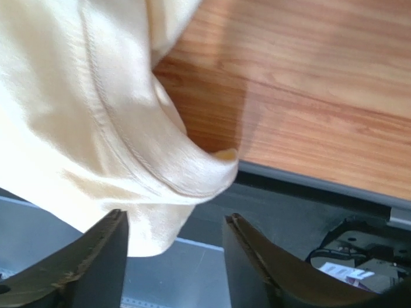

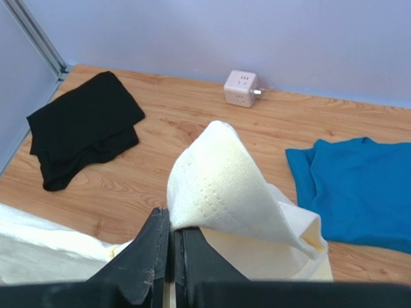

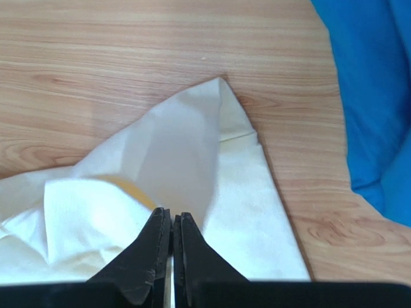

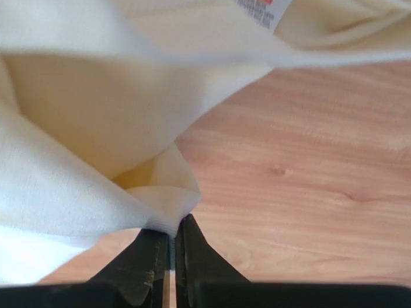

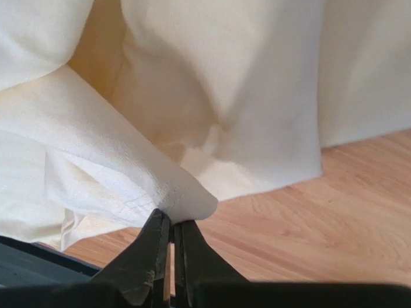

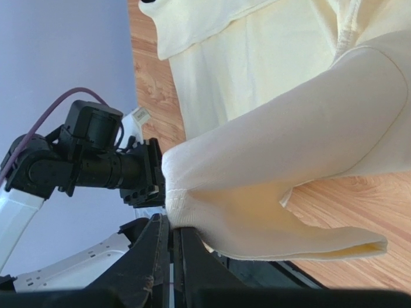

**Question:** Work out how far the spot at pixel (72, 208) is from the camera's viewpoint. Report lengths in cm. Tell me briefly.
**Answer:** Maybe 91.5 cm.

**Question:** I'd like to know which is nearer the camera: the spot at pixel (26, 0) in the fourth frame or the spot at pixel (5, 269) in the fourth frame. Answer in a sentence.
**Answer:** The nearer one is the spot at pixel (26, 0) in the fourth frame.

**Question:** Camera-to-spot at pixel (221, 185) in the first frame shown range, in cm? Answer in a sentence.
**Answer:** It's about 19.1 cm away.

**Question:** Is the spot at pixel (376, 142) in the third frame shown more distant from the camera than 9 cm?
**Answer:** Yes

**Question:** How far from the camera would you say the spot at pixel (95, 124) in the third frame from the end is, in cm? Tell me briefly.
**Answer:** Looks like 16.5 cm.

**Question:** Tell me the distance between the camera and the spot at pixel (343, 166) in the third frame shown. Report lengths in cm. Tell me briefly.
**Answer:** Around 24.1 cm.

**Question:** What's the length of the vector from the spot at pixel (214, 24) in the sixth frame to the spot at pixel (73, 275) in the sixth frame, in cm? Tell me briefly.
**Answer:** roughly 43.6 cm

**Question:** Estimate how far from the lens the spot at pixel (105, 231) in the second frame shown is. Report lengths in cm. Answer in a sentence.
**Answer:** That's 74.6 cm.

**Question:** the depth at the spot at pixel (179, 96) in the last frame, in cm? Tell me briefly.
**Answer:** Somewhere near 67.2 cm.

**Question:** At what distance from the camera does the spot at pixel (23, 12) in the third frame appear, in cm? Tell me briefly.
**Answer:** 27.3 cm.

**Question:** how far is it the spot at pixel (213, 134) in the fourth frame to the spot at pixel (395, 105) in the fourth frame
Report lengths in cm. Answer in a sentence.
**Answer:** It's about 8.8 cm.

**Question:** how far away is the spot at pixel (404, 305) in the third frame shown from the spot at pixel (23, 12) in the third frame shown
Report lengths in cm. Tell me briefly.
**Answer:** Straight line: 30.7 cm.

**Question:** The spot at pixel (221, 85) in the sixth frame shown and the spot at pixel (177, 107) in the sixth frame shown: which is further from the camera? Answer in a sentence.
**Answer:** The spot at pixel (177, 107) in the sixth frame shown is the farther one.

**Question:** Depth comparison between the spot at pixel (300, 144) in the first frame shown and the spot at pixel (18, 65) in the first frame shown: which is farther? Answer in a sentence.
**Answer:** It's the spot at pixel (300, 144) in the first frame shown.

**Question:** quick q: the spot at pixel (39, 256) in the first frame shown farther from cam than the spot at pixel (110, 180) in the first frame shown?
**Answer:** Yes

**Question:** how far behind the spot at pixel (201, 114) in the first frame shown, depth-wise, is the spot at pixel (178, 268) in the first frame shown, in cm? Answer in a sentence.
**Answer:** That's about 23.5 cm.

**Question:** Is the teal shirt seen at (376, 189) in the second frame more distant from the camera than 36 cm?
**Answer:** Yes

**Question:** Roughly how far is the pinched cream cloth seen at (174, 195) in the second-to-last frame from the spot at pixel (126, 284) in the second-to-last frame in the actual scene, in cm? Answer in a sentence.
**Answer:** It's about 6.2 cm.

